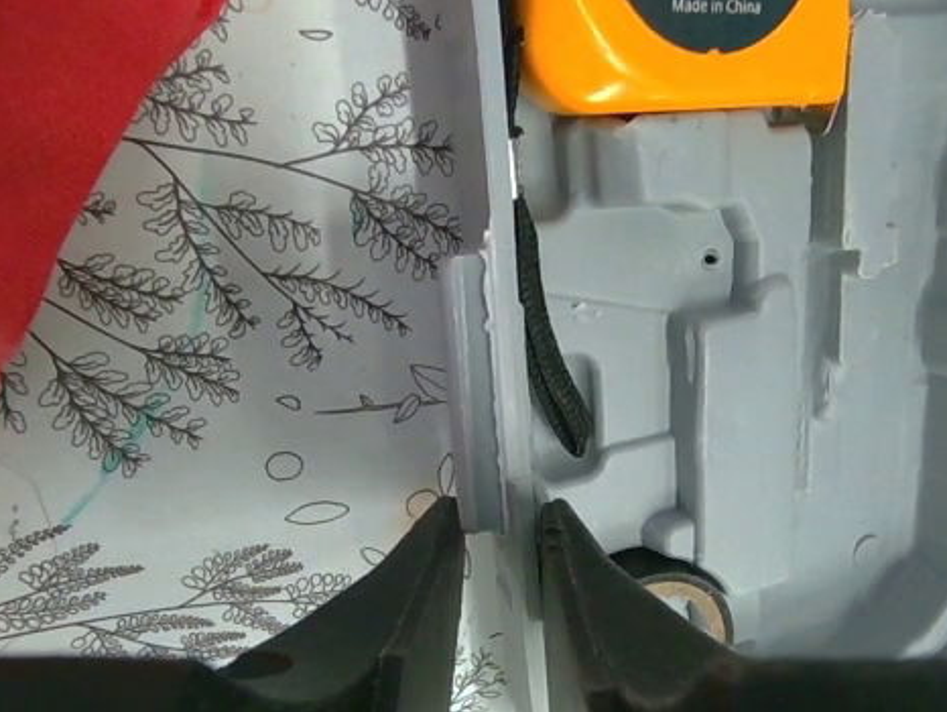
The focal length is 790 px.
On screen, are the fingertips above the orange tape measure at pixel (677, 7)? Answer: No.
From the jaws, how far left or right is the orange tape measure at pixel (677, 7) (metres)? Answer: 0.028 metres to the right to line up with the orange tape measure at pixel (677, 7).
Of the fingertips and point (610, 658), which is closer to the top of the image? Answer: The fingertips are closer to the top edge than point (610, 658).
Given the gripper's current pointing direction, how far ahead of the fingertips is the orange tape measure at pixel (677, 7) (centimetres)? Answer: That'd be 4.2 centimetres.
